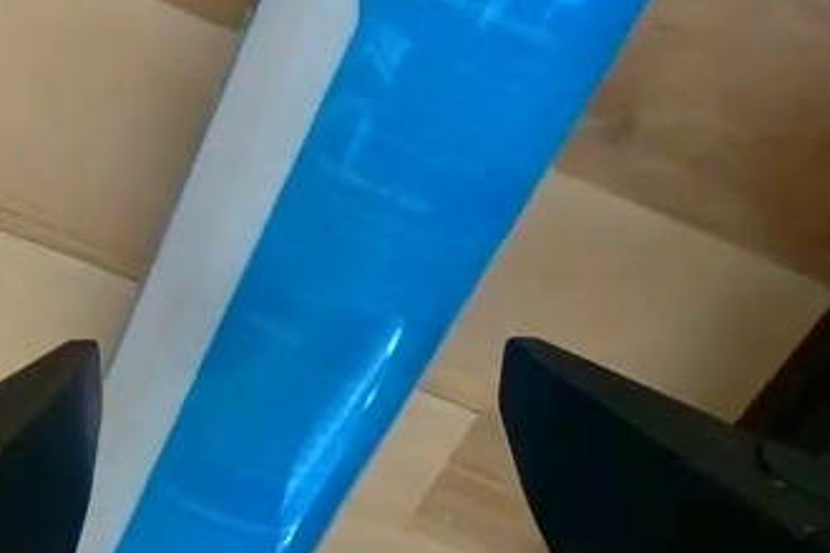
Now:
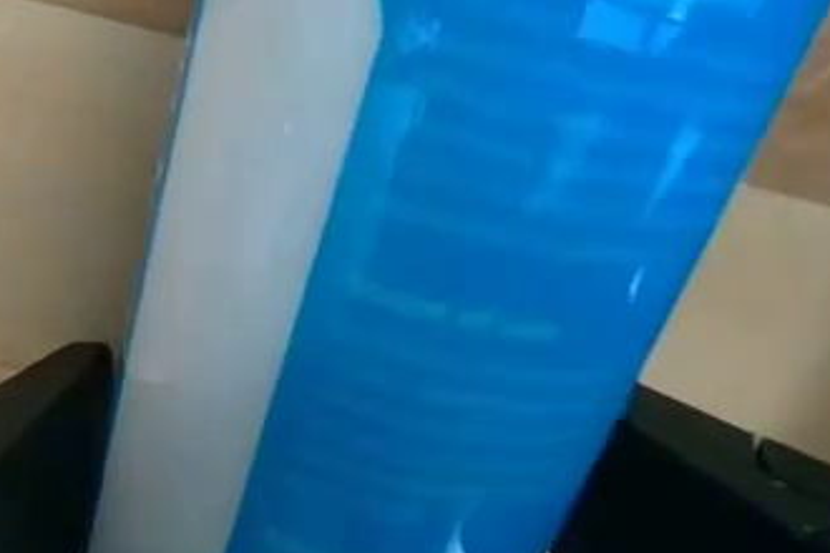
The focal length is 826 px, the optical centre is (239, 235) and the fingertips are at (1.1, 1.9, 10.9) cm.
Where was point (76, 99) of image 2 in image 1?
[152, 59]
